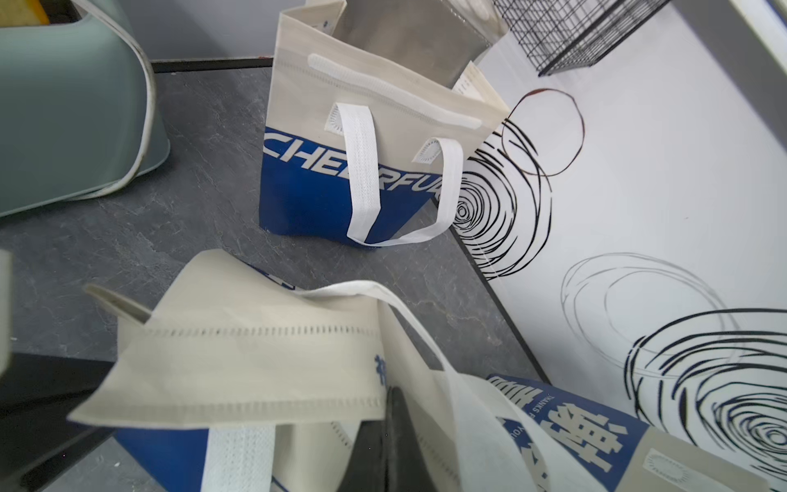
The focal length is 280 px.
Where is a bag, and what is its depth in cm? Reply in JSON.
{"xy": [373, 135], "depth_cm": 21.2}
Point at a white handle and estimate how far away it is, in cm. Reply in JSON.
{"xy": [356, 115], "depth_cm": 20.7}
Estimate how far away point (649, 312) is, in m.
0.41
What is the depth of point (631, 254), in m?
0.40
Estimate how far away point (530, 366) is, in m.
0.52
